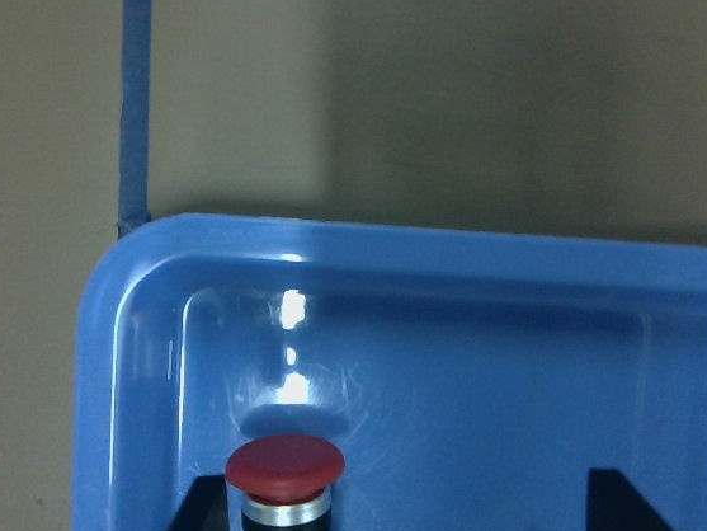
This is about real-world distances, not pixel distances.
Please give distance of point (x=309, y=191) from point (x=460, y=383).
0.092 m.
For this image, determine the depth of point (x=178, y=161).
0.216 m.
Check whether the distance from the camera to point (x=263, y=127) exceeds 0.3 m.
No.
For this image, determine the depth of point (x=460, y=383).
0.222 m.
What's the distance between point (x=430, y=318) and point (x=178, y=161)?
0.109 m.
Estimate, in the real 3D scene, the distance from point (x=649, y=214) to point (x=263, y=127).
0.148 m.
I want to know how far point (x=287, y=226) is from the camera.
0.194 m.
